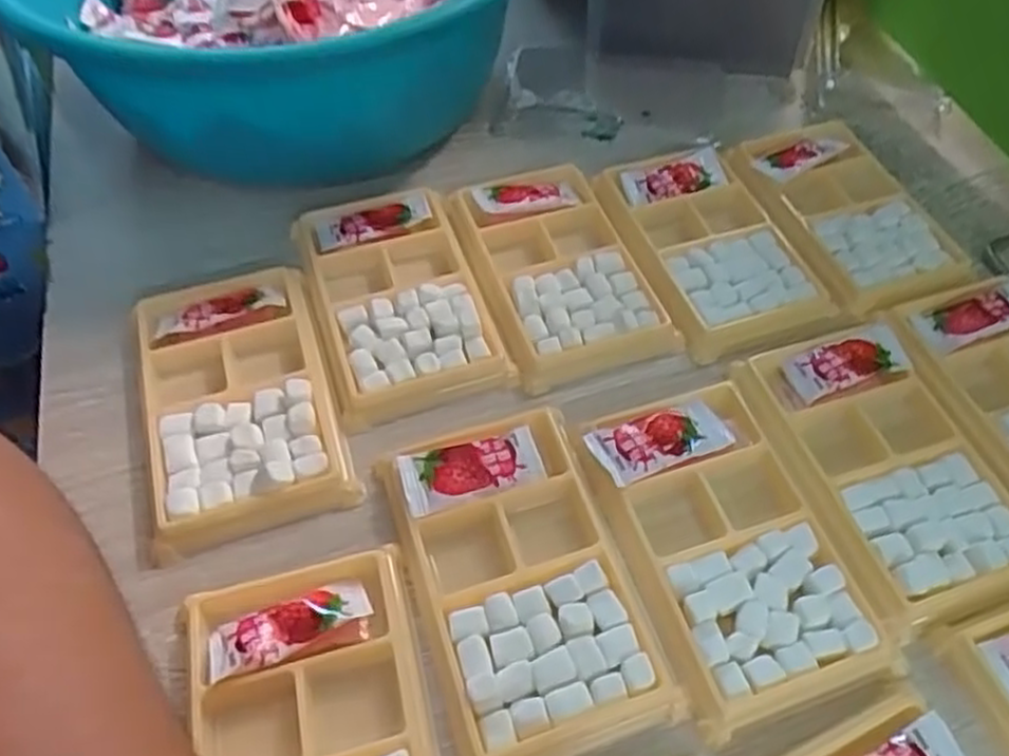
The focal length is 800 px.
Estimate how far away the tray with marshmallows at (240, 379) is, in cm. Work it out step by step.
Endpoints: (191, 286), (263, 530)
Physical size ~ 10.9 cm
Size in the image = sqrt((263 - 191)**2 + (530 - 286)**2) = 254 px
Distance from the camera = focal length * physical size / size in the image = 800 * 10.9 / 254 = 34.3 cm
